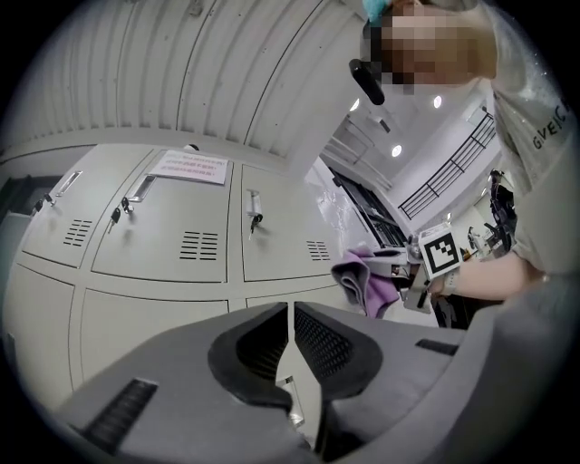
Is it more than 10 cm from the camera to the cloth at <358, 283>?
yes
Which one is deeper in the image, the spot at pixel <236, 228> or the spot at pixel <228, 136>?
spot at pixel <228, 136>
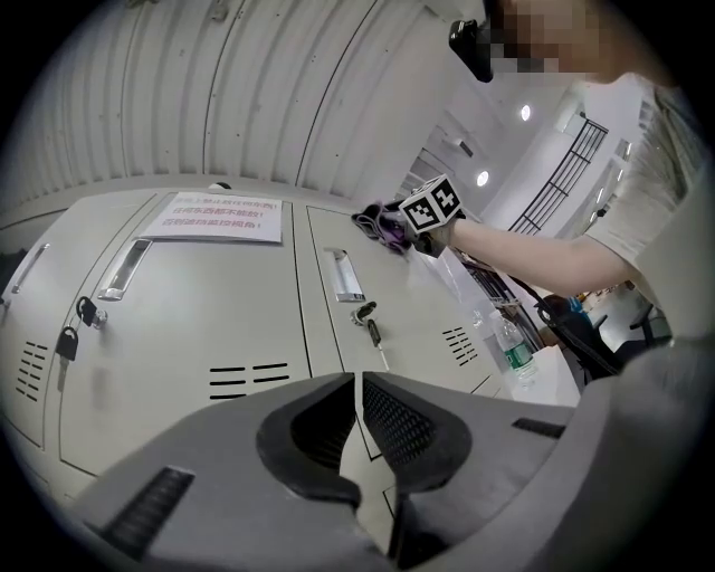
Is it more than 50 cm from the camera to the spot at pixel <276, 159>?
yes
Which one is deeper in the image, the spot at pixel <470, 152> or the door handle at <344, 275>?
spot at pixel <470, 152>
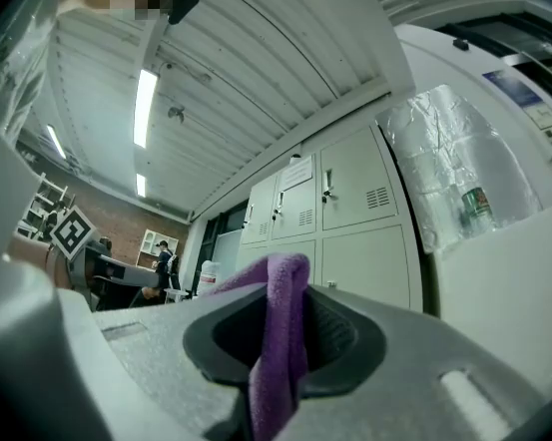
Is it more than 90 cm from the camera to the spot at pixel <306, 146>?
yes
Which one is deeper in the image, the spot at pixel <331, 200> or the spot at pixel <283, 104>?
spot at pixel <283, 104>
